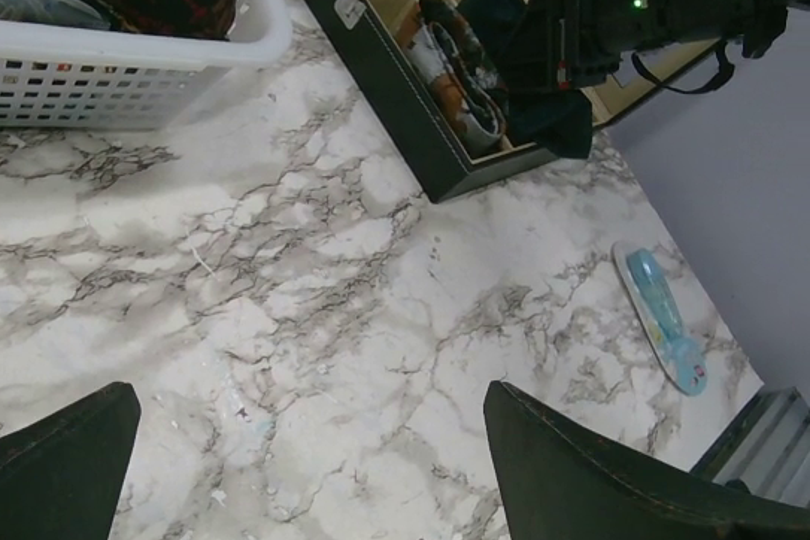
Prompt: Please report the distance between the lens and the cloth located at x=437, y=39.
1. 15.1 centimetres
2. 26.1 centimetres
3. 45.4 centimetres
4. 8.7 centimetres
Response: 3.

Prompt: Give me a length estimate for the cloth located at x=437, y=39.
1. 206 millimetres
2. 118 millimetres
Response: 2.

